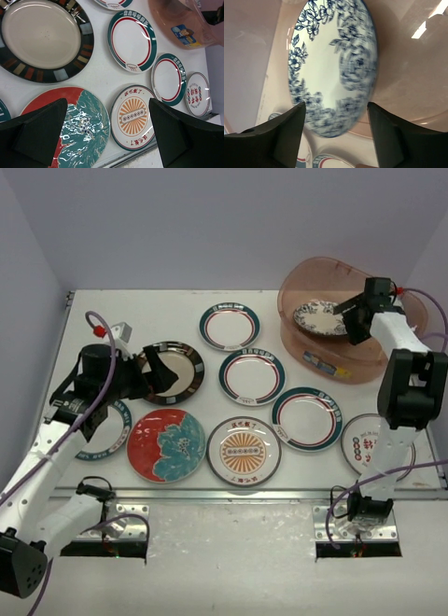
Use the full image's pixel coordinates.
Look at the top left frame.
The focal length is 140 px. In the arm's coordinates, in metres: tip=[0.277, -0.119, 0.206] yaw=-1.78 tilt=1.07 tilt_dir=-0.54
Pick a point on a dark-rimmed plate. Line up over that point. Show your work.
Dark-rimmed plate: pixel (40, 38)
Spot straight below the gripper: (66, 100)
Offset right in the image ≈ -0.062 m
Offset up in the image ≈ 0.139 m
Image right, in the arm's axes = (cos(yaw), sin(yaw)) = (cos(-1.78), sin(-1.78)) = (-0.208, -0.978)
Image up, in the arm's axes = (-sin(yaw), cos(yaw)) = (0.978, -0.208)
Move = offset right × image right + offset up × image up = -0.062 × (-0.208, -0.978) + 0.139 × (0.978, -0.208) = (0.149, 0.032) m
Goal = tip + move = (0.277, -0.119) + (0.149, 0.032) = (0.426, -0.087) m
Length of the move = √(0.149² + 0.032²) = 0.152 m
Lined up already (within 0.02 m)? 0.152 ≥ 0.02, so no
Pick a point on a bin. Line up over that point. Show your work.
Bin: pixel (178, 21)
Spot straight below the gripper: (66, 100)
Offset right in the image ≈ 0.328 m
Offset up in the image ≈ 0.254 m
Image right, in the arm's axes = (cos(yaw), sin(yaw)) = (cos(-1.78), sin(-1.78)) = (-0.208, -0.978)
Image up, in the arm's axes = (-sin(yaw), cos(yaw)) = (0.978, -0.208)
Move = offset right × image right + offset up × image up = 0.328 × (-0.208, -0.978) + 0.254 × (0.978, -0.208) = (0.180, -0.374) m
Goal = tip + move = (0.277, -0.119) + (0.180, -0.374) = (0.457, -0.493) m
Length of the move = √(0.180² + (-0.374)²) = 0.415 m
Lined up already (within 0.02 m)? 0.415 ≥ 0.02, so no
